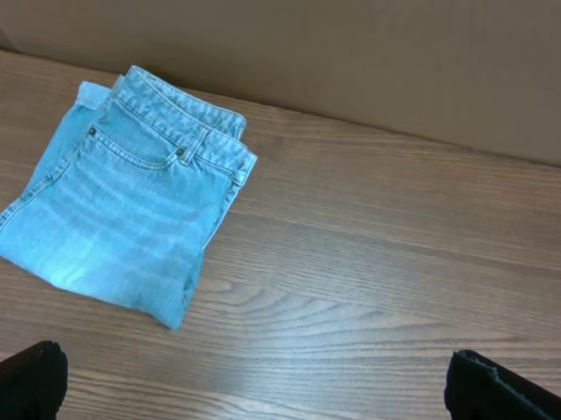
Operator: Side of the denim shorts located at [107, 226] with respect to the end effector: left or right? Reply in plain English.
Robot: In this image, the denim shorts located at [107, 226] sits on the gripper's left.
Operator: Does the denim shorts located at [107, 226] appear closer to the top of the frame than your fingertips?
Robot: Yes.
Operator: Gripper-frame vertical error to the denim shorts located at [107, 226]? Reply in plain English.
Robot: The up/down move of the end effector in its own frame that lines it up with the denim shorts located at [107, 226] is 13.0 centimetres down.
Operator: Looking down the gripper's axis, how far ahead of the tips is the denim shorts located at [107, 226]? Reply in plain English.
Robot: The forward offset of the denim shorts located at [107, 226] from the gripper's fingertips along the approach axis is 33.3 centimetres.
